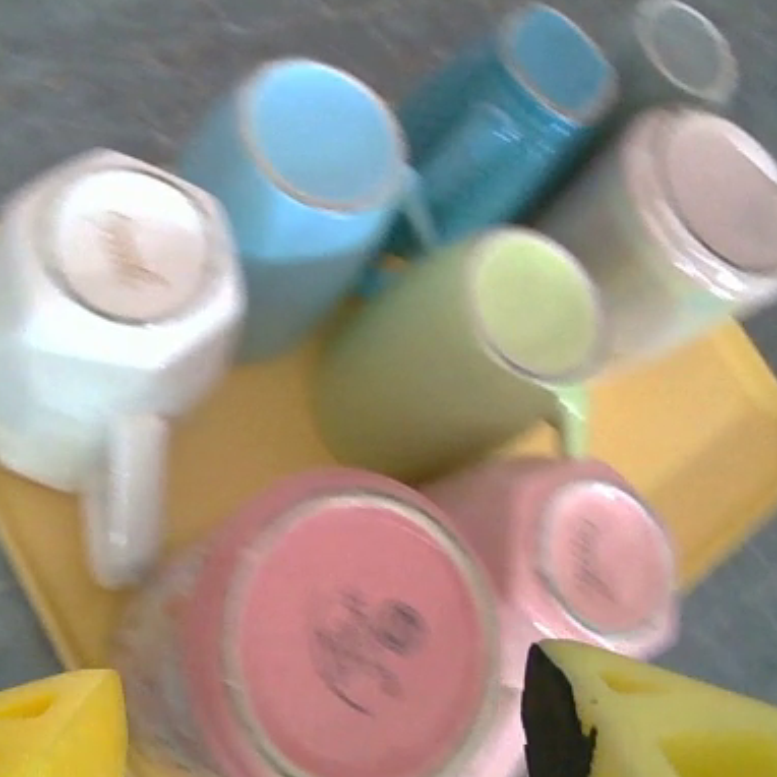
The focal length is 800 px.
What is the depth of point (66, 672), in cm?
26.6
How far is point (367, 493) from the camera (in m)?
0.203
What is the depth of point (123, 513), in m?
0.233
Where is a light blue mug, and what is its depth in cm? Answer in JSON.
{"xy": [302, 151], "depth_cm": 24.9}
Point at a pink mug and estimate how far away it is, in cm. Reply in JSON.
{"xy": [310, 660], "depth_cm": 18.7}
